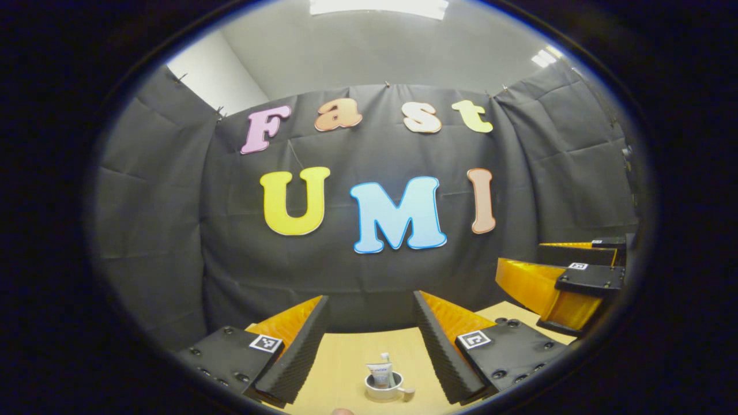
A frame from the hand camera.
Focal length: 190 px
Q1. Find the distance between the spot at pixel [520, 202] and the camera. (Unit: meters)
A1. 0.611 m

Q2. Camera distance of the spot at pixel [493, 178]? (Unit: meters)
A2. 0.663 m

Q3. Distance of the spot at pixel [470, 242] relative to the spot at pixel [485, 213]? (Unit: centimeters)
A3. 14.5 cm

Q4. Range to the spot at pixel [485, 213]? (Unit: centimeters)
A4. 63.4 cm

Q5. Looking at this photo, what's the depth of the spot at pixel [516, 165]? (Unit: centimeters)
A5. 62.5 cm

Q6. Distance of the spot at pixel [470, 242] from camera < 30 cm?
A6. no

